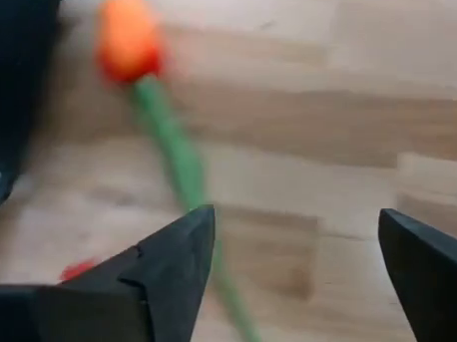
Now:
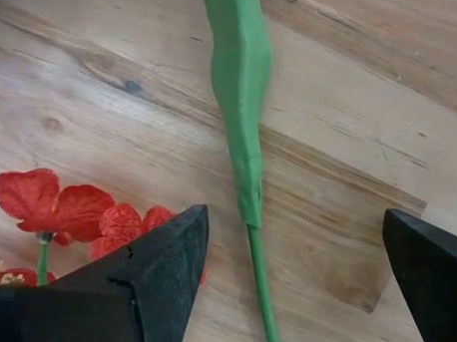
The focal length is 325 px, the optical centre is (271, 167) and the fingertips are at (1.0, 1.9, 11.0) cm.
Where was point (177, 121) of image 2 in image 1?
[152, 214]
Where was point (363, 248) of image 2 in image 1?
[289, 259]
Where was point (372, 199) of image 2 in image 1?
[284, 227]
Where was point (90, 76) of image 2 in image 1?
[99, 202]
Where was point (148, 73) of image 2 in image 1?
[131, 190]
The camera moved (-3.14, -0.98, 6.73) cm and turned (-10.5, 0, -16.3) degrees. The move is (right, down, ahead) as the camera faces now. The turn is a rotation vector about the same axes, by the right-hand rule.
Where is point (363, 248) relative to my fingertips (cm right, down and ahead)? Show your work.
Same point in image 1: (289, 259)
Lens distortion: small
With the camera's turn undone = (289, 259) rotated by (10.5, 0, 16.3) degrees = (271, 199)
Disparity in x = 271 - 363 = -92 px
Pixels from centre = 271 - 271 = 0 px
Depth = (focal length · move right - pixels from centre · move ahead) / disparity = (325 · (-3.14) - 0 · 6.73) / (-92) = (-1020.5 - 0) / (-92) = -1020.5 / (-92) = 11.1 cm
Right of the camera = (x - centre x) · depth / focal length = (363 - 271) · 11.1 / 325 = 3.1 cm
Down from the camera = (y - centre y) · depth / focal length = (248 - 167) · 11.1 / 325 = 2.8 cm
From the fingertips = (right, down, depth) - fingertips = (3.1, 2.8, 11.1) - (1.0, 1.9, 11.0) = (2.1, 0.9, 0.1) cm
Would the fingertips close on that exact spot? maybe
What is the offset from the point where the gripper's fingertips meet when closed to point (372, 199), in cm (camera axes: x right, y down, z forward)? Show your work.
Same point in image 1: (284, 227)
Lens distortion: small
With the camera's turn undone = (284, 227) rotated by (10.5, 0, 16.3) degrees = (275, 169)
Disparity in x = 275 - 372 = -97 px
Pixels from centre = 275 - 271 = 4 px
Depth = (focal length · move right - pixels from centre · move ahead) / disparity = (325 · (-3.14) - 4 · 6.73) / (-97) = (-1020.5 - 26.92) / (-97) = -1047.42 / (-97) = 10.8 cm
Right of the camera = (x - centre x) · depth / focal length = (372 - 271) · 10.8 / 325 = 3.4 cm
Down from the camera = (y - centre y) · depth / focal length = (199 - 167) · 10.8 / 325 = 1.1 cm
From the fingertips = (right, down, depth) - fingertips = (3.4, 1.1, 10.8) - (1.0, 1.9, 11.0) = (2.4, -0.8, -0.2) cm
Would the fingertips close on that exact spot? maybe
